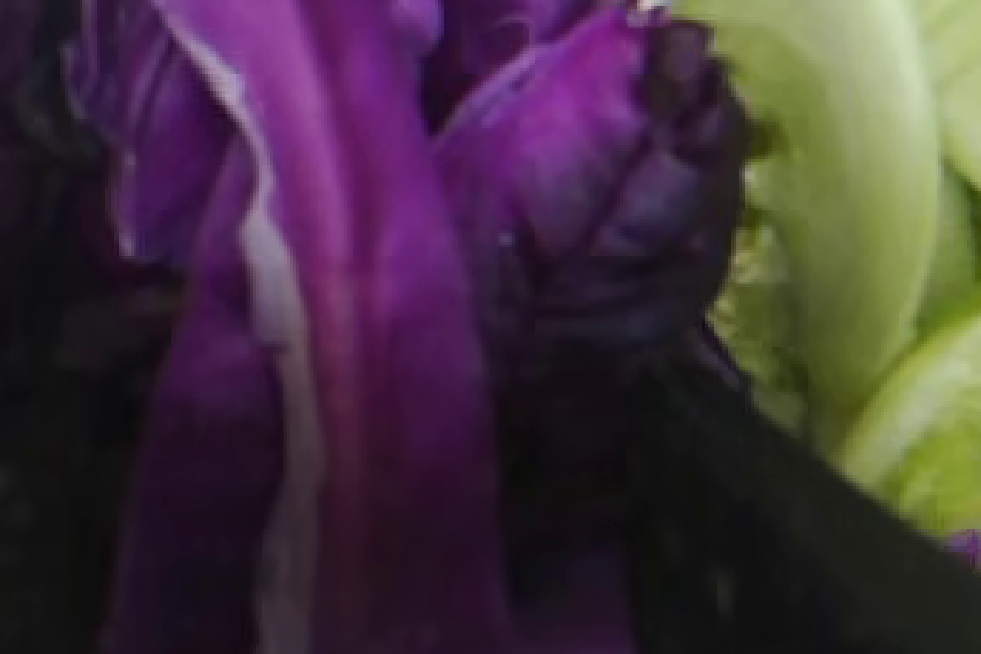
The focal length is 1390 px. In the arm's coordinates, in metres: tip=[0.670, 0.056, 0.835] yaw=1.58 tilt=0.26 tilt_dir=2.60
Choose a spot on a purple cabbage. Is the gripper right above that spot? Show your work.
Purple cabbage: at (354, 98)
Going straight down, the gripper lands at: (361, 452)
Gap right in the image ≈ 0.000 m
Gap up in the image ≈ 0.031 m
Image right, in the arm's axes = (cos(yaw), sin(yaw)) = (cos(1.58), sin(1.58)) = (-0.009, 1.000)
Image up, in the arm's axes = (-sin(yaw), cos(yaw)) = (-1.000, -0.009)
Move = gap right * image right + gap up * image up = 0.000 * (-0.009, 1.000) + 0.031 * (-1.000, -0.009) = (-0.031, 0.000) m
Goal = tip + move = (0.670, 0.056) + (-0.031, 0.000) = (0.639, 0.056) m
Distance to move = sqrt((-0.031)^2 + 0.000^2) = 0.031 m
Lined up (within 0.02 m)? 0.031 >= 0.02, so no
